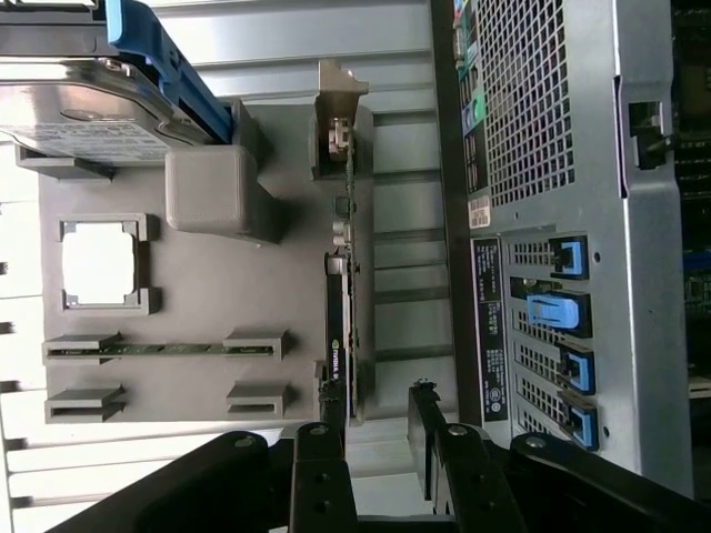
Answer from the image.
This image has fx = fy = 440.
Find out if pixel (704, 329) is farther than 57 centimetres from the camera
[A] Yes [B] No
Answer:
[B]
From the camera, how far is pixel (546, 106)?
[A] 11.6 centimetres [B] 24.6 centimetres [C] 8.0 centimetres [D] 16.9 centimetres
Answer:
[D]
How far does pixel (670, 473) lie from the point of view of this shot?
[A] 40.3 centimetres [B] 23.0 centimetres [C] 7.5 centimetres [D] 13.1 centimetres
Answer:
[D]
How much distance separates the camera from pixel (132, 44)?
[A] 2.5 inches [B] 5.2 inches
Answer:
[B]
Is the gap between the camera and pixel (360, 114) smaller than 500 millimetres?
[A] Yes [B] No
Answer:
[A]
